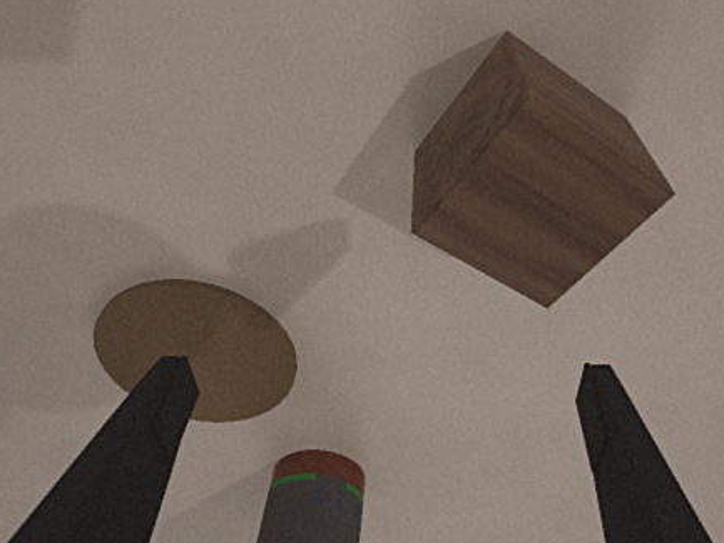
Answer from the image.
The point at (428, 308) sits 10.6 inches from the camera.
The block at (532, 176) has a depth from the camera of 6.3 inches.
As far as I can tell, the coaster at (213, 338) is 11.3 inches from the camera.
From where the picture was taken, the point at (265, 321) is about 10.9 inches away.
The point at (163, 248) has a depth from the camera of 10.2 inches.
Looking at the point at (385, 271) and the point at (427, 30), what sits nearer the lens is the point at (427, 30).
The camera is separated from the point at (532, 380) by 11.5 inches.
From the lens, the point at (387, 381) is about 11.9 inches away.
